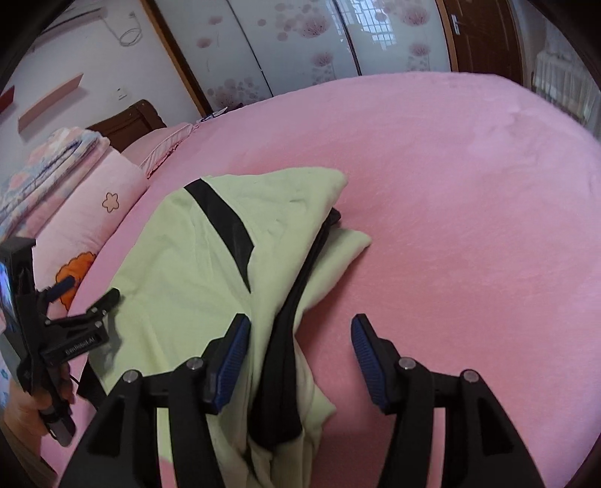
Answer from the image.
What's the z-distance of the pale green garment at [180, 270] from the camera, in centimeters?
Roughly 19.4 centimeters from the viewpoint.
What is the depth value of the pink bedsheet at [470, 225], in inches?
Somewhere near 6.4 inches.
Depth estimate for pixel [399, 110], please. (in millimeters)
It's 370 millimeters away.
